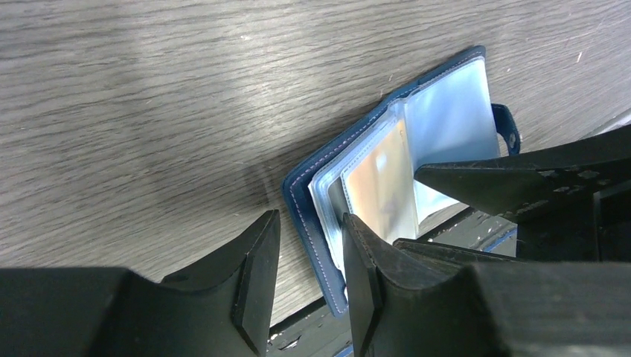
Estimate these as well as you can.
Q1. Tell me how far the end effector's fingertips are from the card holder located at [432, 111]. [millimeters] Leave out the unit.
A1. 97

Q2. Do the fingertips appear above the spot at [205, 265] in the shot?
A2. yes

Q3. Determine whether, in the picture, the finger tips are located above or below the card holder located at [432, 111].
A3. below

